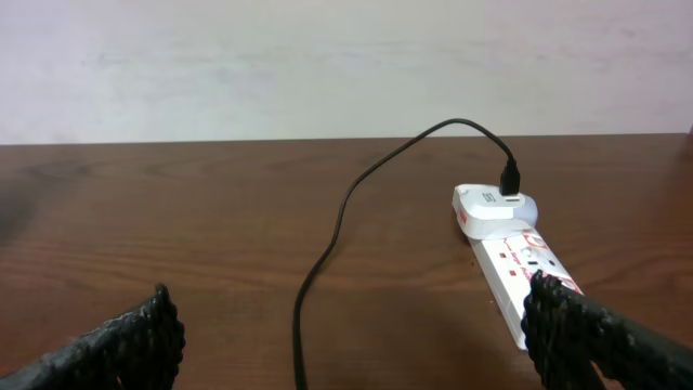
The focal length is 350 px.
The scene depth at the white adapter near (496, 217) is 32.3cm.
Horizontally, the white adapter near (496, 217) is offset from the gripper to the right.
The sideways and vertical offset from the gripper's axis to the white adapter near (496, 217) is 14.0cm to the right and 8.3cm down.
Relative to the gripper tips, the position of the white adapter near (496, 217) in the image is higher.
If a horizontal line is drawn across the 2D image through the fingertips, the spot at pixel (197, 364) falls below it.
